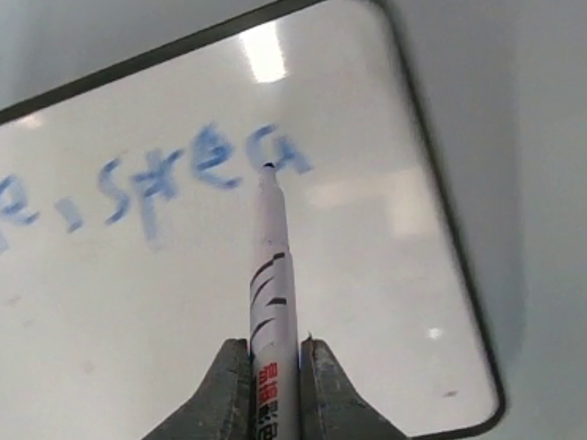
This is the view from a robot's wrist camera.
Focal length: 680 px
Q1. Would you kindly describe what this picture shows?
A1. A dark gripper holds a pale marker with its tip at some blue handwriting on a dark-framed whiteboard, with a plain grey surface beyond it.

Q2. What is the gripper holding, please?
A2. The gripper is holding a slim, pale marker with dark stripes and some red and black printing.

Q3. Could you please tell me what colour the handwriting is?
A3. The handwriting is blue.

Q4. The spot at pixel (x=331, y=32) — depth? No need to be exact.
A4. 24 centimetres

